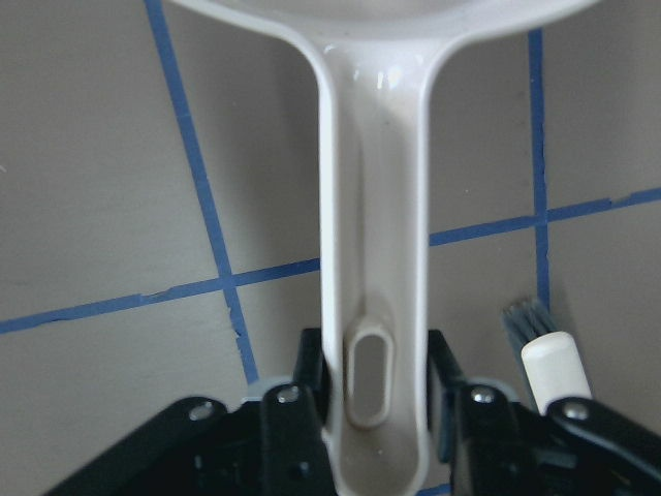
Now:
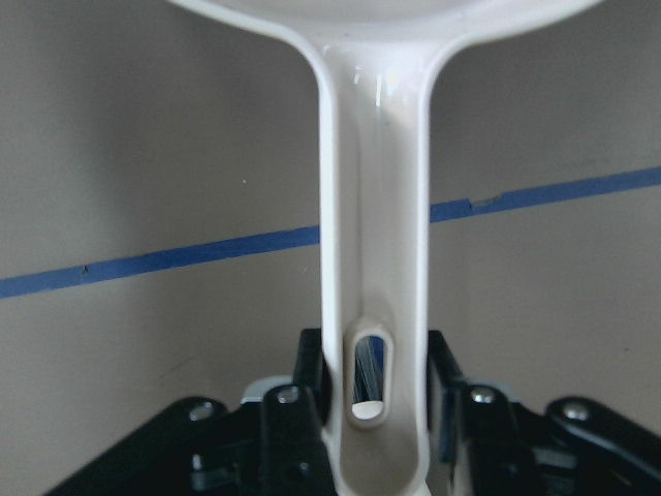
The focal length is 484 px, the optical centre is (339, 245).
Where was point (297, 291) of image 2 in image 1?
[494, 265]
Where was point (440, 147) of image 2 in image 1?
[591, 163]
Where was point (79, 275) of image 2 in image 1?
hidden
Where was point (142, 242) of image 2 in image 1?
hidden
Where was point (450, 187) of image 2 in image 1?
[597, 189]
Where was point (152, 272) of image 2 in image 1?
hidden
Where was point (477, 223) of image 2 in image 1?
[614, 213]
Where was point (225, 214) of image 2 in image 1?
[453, 213]
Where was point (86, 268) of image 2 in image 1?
hidden
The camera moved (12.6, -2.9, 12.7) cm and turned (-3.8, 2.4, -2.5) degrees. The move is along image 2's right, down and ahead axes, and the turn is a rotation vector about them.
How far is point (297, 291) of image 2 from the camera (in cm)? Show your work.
Same point in image 1: (494, 265)
Lens distortion: small
With the camera's turn undone = (494, 265) rotated by (3.8, -2.4, 2.5) degrees = (471, 239)
Parallax in x = 471 − 297 = 174 px
Pixels from centre = 471 − 339 = 132 px
Depth = (focal length × move right − pixels from centre × move ahead) ÷ parallax = (484 × 12.6 − 132 × 12.7) ÷ 174 = (6098.4 − 1676.4) ÷ 174 = 4422 ÷ 174 = 25.4 cm
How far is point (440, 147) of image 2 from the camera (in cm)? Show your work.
Same point in image 1: (591, 163)
Lens distortion: small
With the camera's turn undone = (591, 163) rotated by (3.8, -2.4, 2.5) degrees = (573, 142)
Parallax in x = 573 − 440 = 133 px
Pixels from centre = 573 − 339 = 234 px
Depth = (focal length × move right − pixels from centre × move ahead) ÷ parallax = (484 × 12.6 − 234 × 12.7) ÷ 133 = (6098.4 − 2971.8) ÷ 133 = 3126.6 ÷ 133 = 23.5 cm
